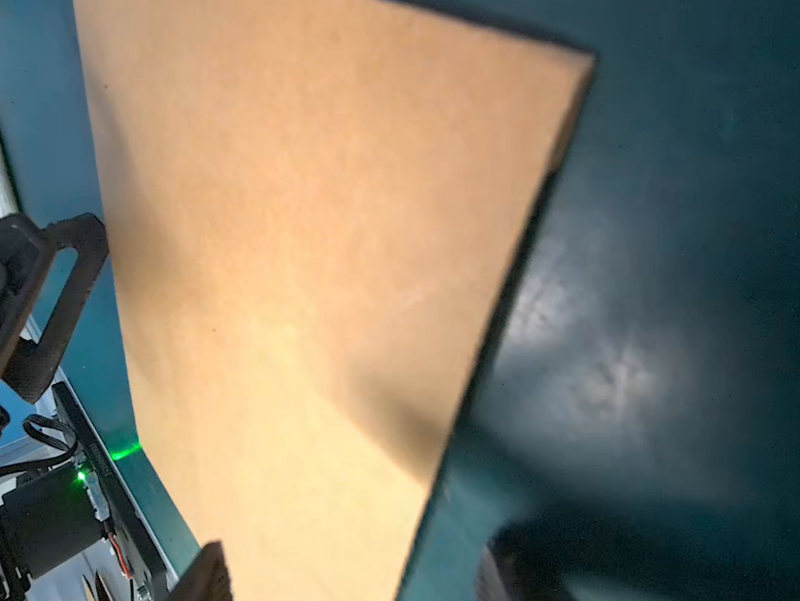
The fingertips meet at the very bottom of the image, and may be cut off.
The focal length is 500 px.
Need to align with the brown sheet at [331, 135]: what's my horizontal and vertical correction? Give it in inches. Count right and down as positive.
-0.1, -2.7
